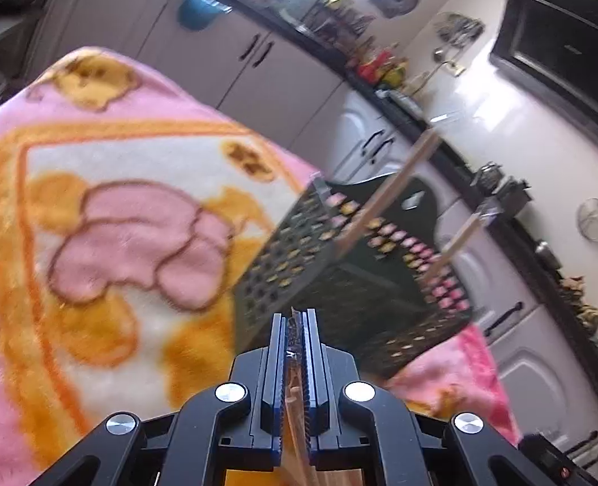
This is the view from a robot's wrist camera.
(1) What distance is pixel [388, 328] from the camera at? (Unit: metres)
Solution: 0.261 metres
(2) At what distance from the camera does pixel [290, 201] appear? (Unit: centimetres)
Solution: 47.5 centimetres
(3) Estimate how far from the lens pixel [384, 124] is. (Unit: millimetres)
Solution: 1220 millimetres
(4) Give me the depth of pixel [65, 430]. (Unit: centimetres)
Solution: 12.9 centimetres
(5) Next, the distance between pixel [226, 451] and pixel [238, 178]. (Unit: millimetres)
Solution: 388 millimetres
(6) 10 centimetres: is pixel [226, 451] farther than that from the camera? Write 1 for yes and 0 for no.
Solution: 0
